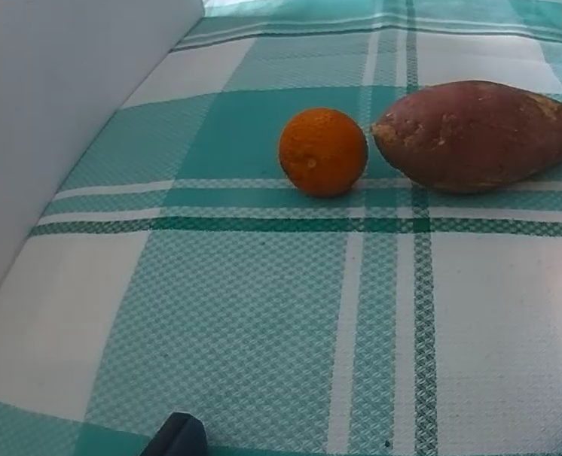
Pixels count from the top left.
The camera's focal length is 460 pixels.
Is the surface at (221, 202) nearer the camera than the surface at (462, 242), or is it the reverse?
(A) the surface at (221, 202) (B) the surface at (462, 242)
B
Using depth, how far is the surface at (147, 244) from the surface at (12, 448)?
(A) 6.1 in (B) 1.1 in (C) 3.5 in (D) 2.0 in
C
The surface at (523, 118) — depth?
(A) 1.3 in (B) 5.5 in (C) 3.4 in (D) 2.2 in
B
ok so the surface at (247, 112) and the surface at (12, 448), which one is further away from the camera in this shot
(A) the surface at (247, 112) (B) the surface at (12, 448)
A
